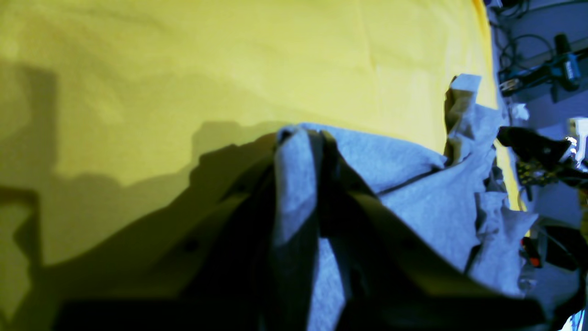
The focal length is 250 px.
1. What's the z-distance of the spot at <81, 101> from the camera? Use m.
Approximately 0.094 m.
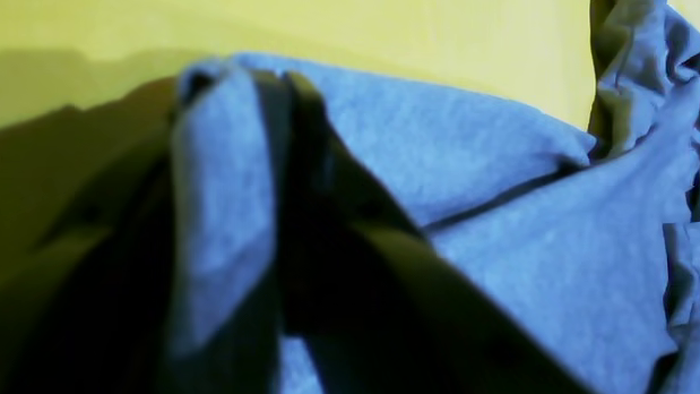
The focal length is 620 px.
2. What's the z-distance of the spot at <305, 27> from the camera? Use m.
Approximately 0.181 m.
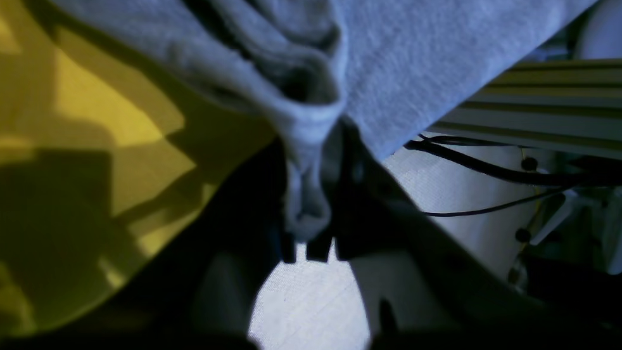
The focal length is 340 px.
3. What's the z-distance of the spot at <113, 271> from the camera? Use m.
Approximately 0.130 m.
